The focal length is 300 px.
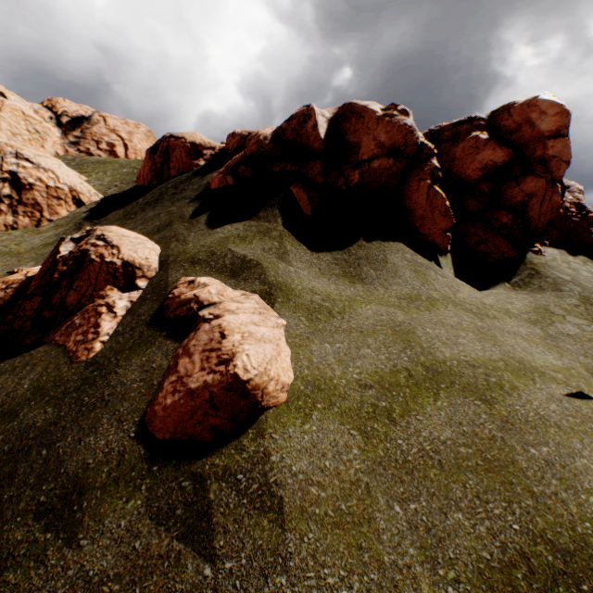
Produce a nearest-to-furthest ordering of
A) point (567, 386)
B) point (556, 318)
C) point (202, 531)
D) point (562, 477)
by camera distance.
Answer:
point (202, 531) → point (562, 477) → point (567, 386) → point (556, 318)

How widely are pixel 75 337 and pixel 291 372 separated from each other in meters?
6.55

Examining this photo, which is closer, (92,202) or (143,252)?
(143,252)

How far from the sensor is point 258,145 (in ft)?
44.0

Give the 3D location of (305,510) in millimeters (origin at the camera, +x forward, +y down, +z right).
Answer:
(4523, 3272, 134)

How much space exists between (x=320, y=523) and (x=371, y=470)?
1248 millimetres

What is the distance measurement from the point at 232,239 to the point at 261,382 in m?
6.53

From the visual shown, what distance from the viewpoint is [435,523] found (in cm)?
479

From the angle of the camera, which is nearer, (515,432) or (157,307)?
(515,432)

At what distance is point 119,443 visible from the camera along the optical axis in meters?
5.50

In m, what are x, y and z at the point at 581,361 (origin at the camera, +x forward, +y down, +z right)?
(9.52, 2.10, 9.15)

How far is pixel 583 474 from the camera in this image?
5.47 metres

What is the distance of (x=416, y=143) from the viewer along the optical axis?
12.4m

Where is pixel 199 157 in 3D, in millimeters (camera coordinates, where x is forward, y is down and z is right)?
(19906, -9362, -6501)

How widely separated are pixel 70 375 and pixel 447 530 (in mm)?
8611

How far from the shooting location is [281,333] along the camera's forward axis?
7.23m

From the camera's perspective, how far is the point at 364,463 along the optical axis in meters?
5.24

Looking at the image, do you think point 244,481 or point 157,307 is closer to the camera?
point 244,481

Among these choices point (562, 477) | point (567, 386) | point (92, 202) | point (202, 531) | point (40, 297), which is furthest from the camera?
point (92, 202)

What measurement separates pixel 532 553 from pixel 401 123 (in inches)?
533

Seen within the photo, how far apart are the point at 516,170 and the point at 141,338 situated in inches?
827

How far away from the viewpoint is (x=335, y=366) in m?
6.70

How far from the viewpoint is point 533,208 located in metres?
17.2
